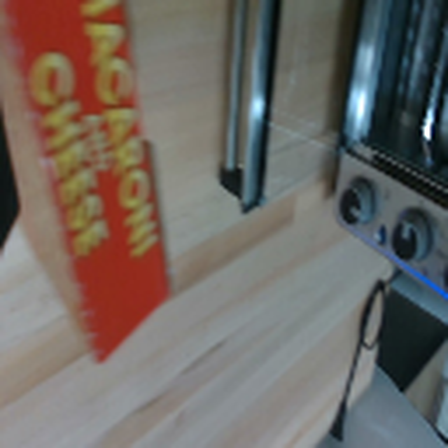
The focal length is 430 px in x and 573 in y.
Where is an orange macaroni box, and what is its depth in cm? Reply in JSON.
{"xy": [71, 57], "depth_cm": 13.4}
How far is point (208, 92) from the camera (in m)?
0.368
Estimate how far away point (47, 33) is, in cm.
12.7
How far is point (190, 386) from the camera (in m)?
0.472
